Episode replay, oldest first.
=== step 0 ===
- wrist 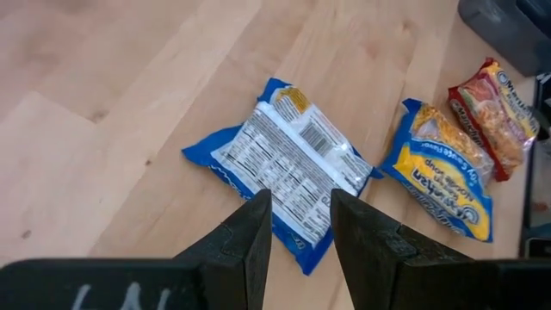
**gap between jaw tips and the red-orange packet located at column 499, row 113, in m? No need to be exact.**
0.35 m

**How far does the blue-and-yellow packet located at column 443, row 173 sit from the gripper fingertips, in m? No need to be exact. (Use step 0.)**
0.23 m

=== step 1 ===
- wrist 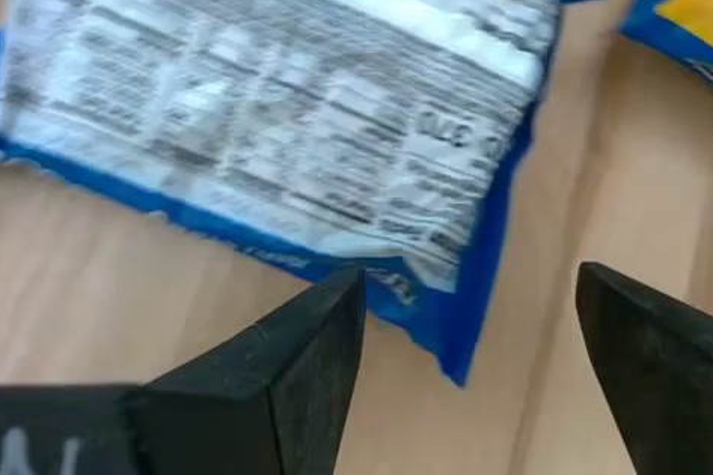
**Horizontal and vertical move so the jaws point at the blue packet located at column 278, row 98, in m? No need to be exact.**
left: 0.04 m; up: 0.04 m

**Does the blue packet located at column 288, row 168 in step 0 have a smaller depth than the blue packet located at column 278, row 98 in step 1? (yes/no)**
no

